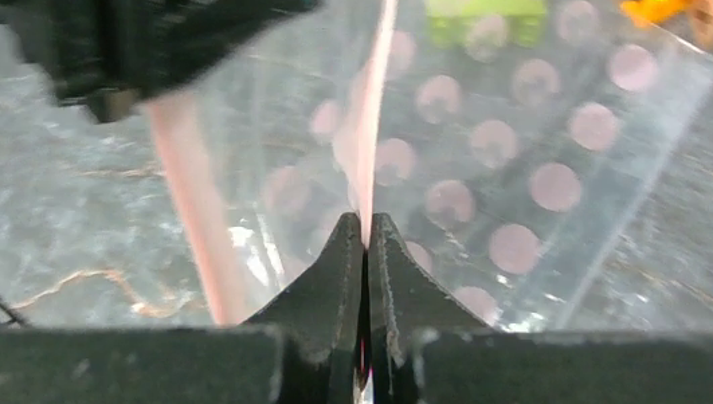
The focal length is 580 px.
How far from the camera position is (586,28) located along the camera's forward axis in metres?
0.328

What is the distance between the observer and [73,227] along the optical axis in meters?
0.348

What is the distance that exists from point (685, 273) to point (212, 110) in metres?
0.272

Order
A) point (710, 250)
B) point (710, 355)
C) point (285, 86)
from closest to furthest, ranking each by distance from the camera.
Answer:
point (710, 355)
point (710, 250)
point (285, 86)

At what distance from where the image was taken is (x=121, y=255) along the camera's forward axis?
338 mm

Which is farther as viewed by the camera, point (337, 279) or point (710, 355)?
point (337, 279)

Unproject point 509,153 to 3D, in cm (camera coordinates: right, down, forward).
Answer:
(8.5, -2.7, 31.8)

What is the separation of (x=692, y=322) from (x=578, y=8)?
0.601ft

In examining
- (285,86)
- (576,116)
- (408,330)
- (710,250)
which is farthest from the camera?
(285,86)

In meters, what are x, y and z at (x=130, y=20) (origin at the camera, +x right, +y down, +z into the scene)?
(-0.052, -0.042, 0.133)

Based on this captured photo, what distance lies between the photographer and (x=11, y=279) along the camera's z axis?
346mm

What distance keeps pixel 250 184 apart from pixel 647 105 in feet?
0.739

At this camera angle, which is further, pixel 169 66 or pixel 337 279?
pixel 169 66

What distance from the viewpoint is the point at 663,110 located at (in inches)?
12.19

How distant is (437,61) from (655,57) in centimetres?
12.4

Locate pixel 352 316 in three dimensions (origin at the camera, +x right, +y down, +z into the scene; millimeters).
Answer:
(0, 17, 87)

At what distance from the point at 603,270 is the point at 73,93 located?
0.847 ft

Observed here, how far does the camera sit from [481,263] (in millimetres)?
306

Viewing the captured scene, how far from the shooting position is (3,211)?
35.8 cm

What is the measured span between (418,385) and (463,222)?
0.284 m

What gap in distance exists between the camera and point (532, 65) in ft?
1.075

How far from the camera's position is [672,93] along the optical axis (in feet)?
1.022

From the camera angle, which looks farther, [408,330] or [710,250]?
[710,250]
